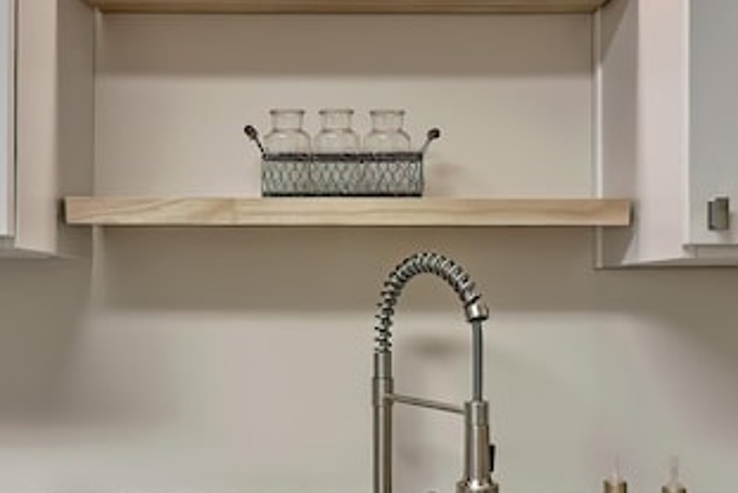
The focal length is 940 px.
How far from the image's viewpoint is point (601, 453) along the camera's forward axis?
1477 mm

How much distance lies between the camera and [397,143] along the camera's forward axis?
4.70 feet

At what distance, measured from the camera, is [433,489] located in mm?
1468

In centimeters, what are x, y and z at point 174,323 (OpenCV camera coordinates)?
(-31, 12, 149)

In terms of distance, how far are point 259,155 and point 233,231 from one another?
0.42 ft

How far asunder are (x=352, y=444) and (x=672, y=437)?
0.51m

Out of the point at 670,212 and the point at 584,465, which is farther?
the point at 584,465

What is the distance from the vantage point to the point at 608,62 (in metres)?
1.47

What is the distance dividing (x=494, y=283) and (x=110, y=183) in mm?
628

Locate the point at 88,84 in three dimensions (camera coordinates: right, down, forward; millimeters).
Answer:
(-435, -250, 1497)

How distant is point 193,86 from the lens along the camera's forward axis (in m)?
1.52

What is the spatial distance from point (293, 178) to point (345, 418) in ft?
1.28

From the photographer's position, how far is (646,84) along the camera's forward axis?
4.32 feet

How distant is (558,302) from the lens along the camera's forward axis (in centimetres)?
150

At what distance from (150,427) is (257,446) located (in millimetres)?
171

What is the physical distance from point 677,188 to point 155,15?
2.77 ft

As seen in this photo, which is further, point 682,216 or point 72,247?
point 72,247

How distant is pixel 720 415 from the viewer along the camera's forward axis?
4.87ft

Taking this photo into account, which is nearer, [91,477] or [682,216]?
[682,216]

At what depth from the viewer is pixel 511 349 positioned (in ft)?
4.90

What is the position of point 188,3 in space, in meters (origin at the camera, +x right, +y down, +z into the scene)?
(-0.27, -0.37, 1.47)
